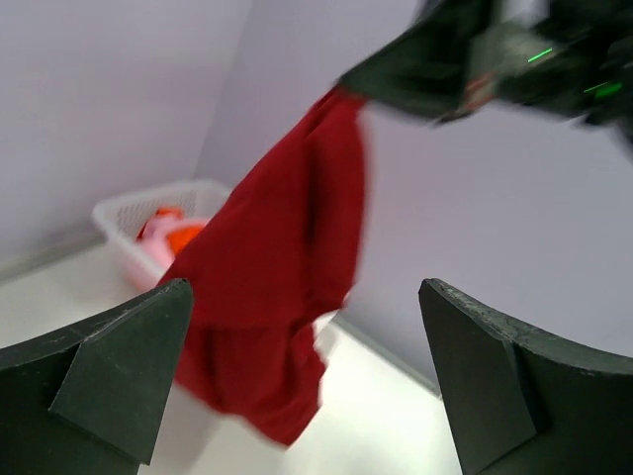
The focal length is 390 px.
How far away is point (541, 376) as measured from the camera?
0.068 metres

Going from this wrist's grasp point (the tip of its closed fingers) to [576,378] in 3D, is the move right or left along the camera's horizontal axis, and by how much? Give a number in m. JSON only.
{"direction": "right", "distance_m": 0.045}

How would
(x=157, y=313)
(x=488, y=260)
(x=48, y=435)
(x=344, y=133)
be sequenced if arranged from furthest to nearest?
(x=488, y=260), (x=344, y=133), (x=157, y=313), (x=48, y=435)

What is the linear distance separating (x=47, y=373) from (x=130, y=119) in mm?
600

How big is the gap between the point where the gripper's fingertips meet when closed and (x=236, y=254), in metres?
0.138

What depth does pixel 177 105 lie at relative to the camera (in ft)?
2.136

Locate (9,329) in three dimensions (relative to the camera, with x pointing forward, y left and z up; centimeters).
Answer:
(45.3, 36.7, -10.2)

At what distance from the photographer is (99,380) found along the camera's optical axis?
0.284 feet

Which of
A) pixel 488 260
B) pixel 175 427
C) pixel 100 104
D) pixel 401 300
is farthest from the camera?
pixel 401 300

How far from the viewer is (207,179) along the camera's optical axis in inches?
32.00

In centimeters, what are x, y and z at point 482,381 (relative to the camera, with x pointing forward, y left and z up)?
(9.3, -3.9, -3.3)

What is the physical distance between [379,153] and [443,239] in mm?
186

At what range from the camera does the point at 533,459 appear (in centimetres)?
7.4

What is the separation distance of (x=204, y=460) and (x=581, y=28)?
0.538m

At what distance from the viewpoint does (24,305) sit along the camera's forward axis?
0.484 m

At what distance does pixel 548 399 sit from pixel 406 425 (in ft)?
2.031

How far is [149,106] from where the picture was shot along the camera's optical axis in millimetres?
598

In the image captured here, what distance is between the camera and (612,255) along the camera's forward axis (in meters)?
0.578

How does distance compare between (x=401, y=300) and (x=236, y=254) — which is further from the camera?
(x=401, y=300)

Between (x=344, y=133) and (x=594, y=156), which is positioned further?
(x=594, y=156)

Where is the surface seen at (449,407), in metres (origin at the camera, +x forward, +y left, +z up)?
(0.117, -0.039, -0.050)

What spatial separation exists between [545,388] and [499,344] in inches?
0.68

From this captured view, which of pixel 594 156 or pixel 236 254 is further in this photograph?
pixel 594 156

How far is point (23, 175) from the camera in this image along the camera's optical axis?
1.582ft

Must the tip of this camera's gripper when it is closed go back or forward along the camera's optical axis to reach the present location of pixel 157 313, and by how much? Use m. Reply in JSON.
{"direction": "back", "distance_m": 0.032}

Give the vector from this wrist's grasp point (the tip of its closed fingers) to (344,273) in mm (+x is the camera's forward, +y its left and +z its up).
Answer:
(127, -24, -6)

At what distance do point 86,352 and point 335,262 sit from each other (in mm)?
200
